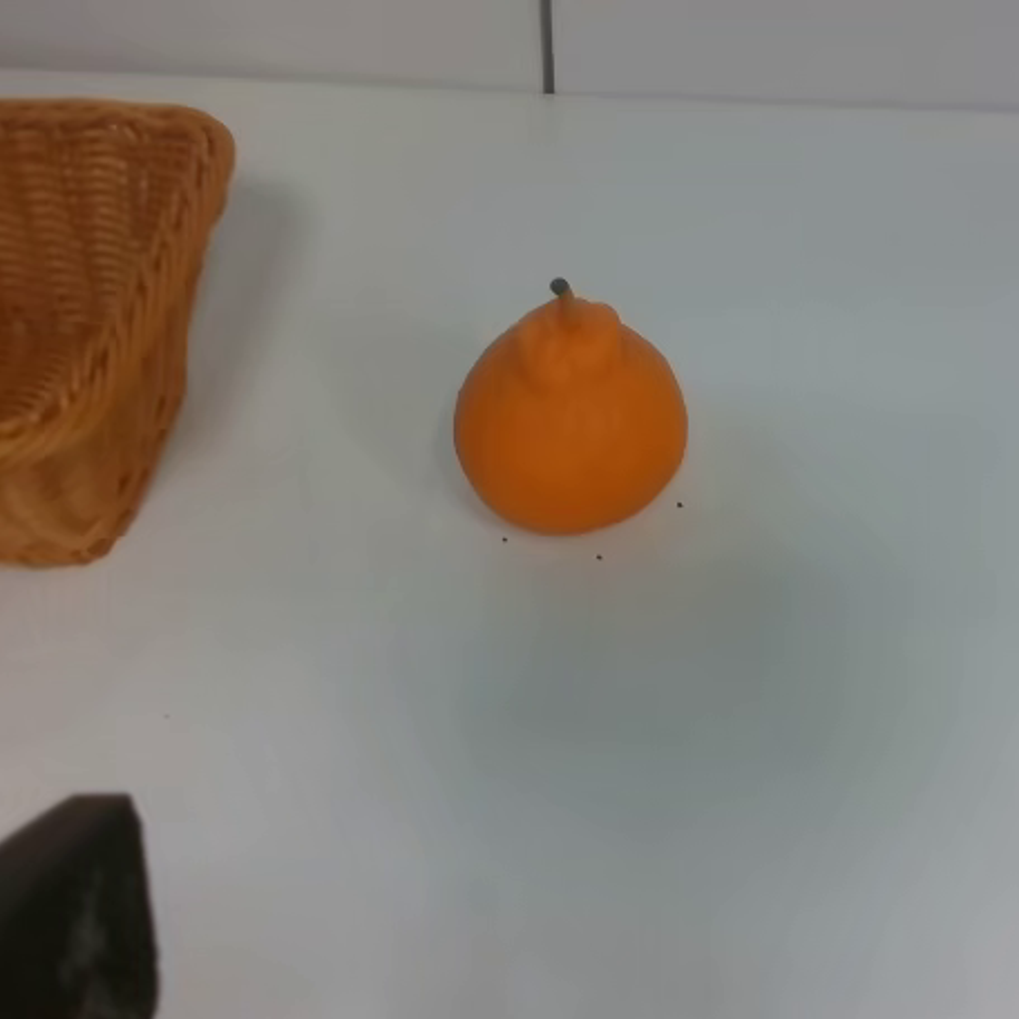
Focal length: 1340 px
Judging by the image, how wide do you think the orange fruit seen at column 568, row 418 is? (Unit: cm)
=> 8.0 centimeters
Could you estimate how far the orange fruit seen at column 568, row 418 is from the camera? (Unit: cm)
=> 44.8 centimeters
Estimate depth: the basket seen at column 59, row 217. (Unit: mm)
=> 536 millimeters
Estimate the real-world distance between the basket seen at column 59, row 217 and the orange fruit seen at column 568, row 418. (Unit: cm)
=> 23.8 centimeters
